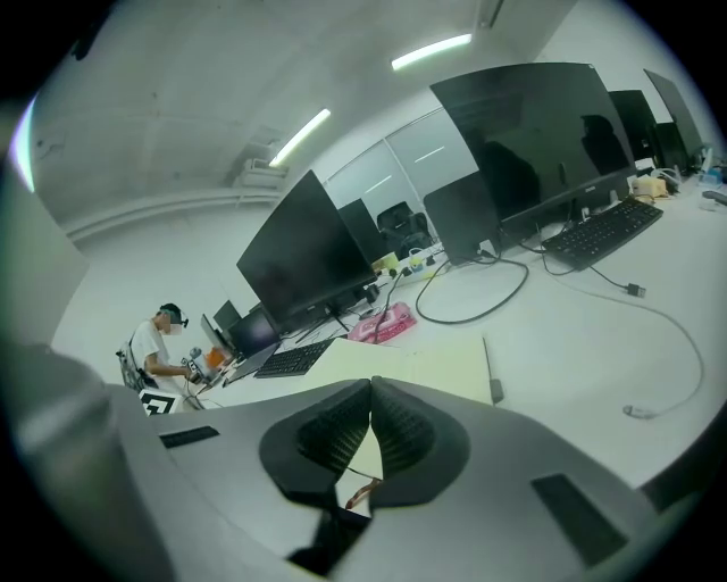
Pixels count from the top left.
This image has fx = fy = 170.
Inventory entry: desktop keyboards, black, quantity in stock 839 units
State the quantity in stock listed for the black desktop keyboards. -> The listed quantity in stock is 839 units.
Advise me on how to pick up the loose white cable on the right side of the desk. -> Grip it gently near its connector and lift slowly so that it doesn't snag or get yanked.
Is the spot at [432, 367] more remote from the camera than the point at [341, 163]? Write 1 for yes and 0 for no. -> 0
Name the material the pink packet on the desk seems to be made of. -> It seems to be made of thin, flexible plastic.
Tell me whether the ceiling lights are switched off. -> No, they are lit.
